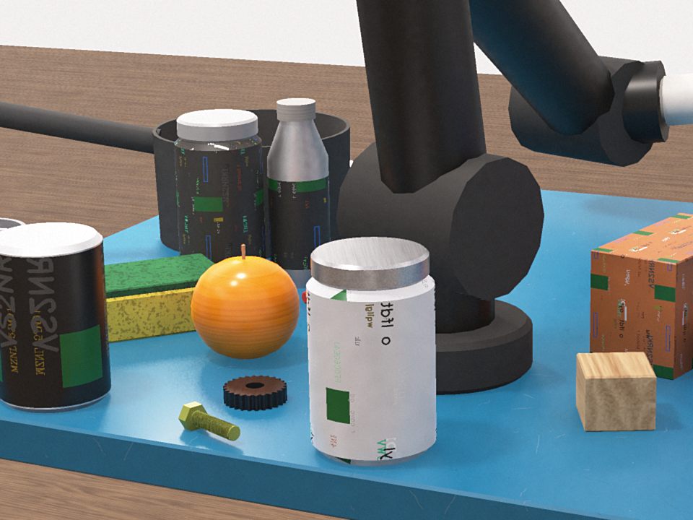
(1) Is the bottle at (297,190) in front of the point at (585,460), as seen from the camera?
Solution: no
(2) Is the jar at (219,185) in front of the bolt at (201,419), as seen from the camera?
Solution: no
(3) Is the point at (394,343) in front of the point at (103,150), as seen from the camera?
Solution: yes
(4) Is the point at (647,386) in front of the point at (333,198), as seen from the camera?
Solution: yes
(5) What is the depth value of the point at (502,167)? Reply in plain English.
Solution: The point at (502,167) lies at roughly 1.24 metres from the camera.
